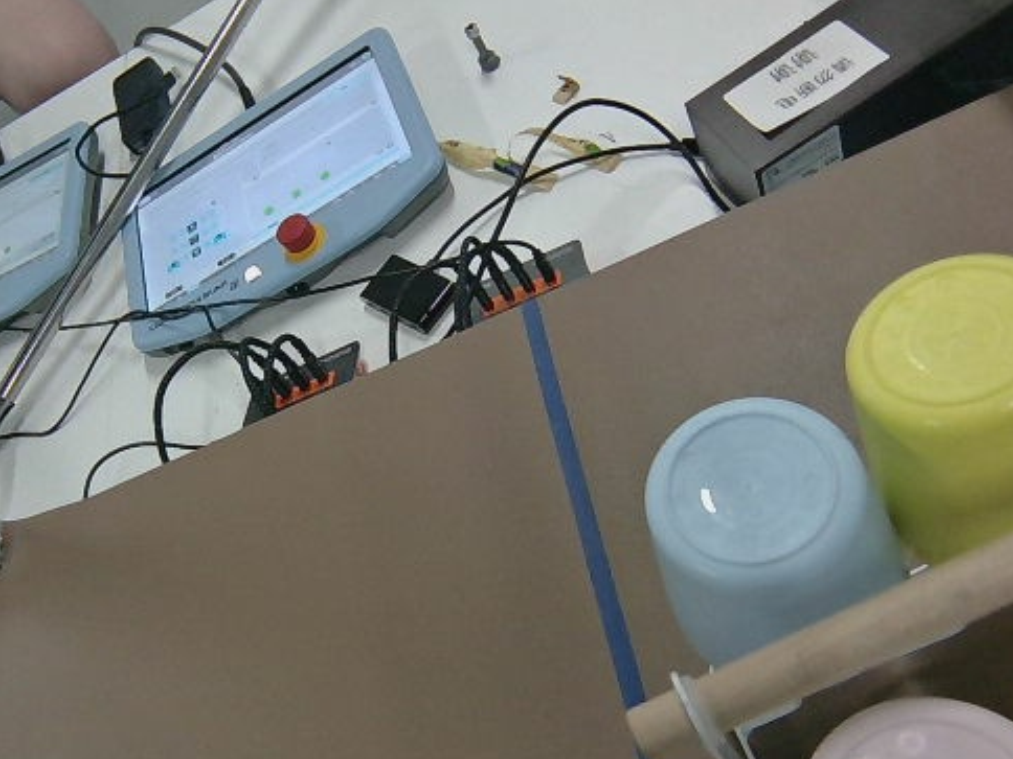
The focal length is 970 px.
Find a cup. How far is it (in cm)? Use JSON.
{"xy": [773, 536], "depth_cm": 25.1}
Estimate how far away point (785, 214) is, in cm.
48.4
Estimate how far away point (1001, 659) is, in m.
0.351
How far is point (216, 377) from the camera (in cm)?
77.8
